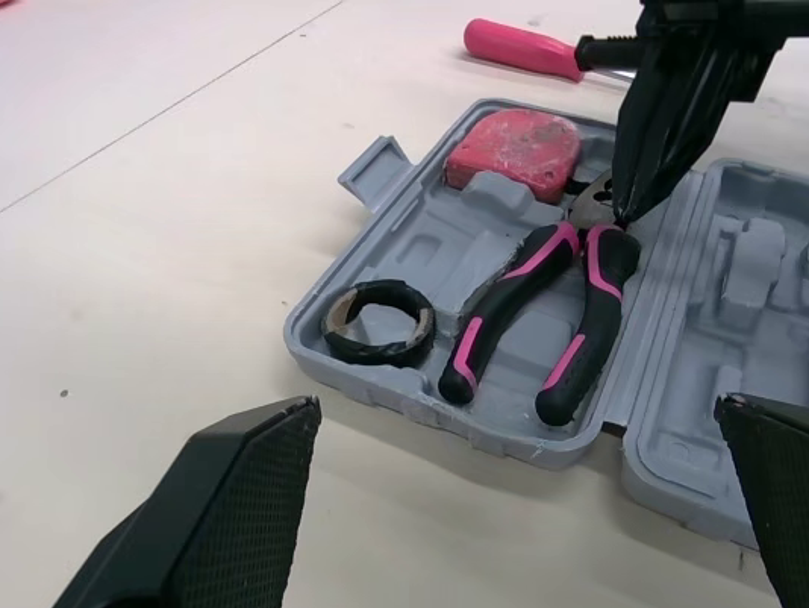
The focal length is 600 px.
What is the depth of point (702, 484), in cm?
17.8
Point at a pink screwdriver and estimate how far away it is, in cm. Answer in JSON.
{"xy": [491, 41], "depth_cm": 38.7}
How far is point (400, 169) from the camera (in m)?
0.28
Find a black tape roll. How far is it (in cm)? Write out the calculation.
Position in the image: (393, 294)
Opposite edges: (321, 323), (434, 323)
Apparent size = 434 − 321 = 113 px
Real size ≈ 4.3 cm
Depth = focal length × real size / apparent size = 600 × 4.3 / 113 = 22.8 cm
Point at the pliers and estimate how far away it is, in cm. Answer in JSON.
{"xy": [547, 250], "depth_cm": 24.6}
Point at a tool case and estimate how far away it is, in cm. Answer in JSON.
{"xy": [746, 249], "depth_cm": 25.3}
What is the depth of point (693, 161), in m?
0.21
